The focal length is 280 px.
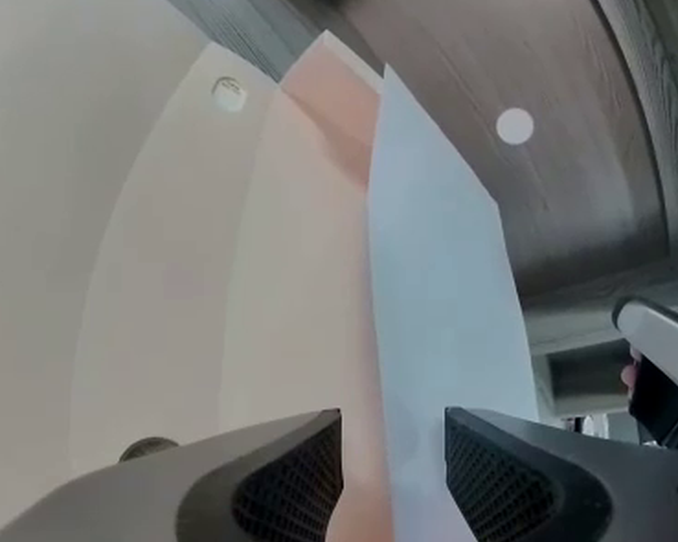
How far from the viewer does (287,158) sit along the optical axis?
171mm

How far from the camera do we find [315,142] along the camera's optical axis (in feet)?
0.63

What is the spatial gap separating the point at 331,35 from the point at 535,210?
14.70 inches

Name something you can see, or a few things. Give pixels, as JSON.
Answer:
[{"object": "sheet", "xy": [436, 298]}]

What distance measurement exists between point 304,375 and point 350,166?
155mm

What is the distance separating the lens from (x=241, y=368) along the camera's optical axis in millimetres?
120

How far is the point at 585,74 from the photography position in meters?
0.21

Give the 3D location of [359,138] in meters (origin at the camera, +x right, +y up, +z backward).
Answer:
(0.014, 0.111, -0.220)

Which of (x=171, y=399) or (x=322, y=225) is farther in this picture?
(x=322, y=225)

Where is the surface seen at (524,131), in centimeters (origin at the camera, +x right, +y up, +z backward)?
(24.2, 19.3, -29.6)

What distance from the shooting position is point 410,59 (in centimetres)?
31.2

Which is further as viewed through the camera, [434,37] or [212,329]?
[434,37]

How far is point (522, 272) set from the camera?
42.5 cm

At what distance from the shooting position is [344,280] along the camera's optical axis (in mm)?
177

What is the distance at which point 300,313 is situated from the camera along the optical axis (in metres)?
0.15

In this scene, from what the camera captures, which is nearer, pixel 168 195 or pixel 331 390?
pixel 168 195

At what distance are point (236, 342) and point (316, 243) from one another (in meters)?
0.07

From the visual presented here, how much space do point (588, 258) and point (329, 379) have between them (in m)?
0.47
